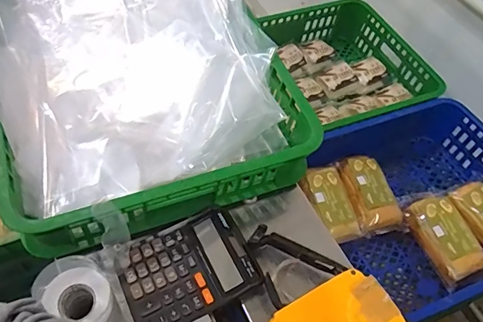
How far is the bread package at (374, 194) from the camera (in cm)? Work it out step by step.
Opposite edges: (355, 155), (385, 228)
Actual size ≈ 18.6 cm
Apparent size = √((385 − 355)² + (228 − 155)²) = 79 px
Focal length ≈ 410 px
Depth = focal length × actual size ÷ apparent size = 410 × 18.6 ÷ 79 = 96.5 cm
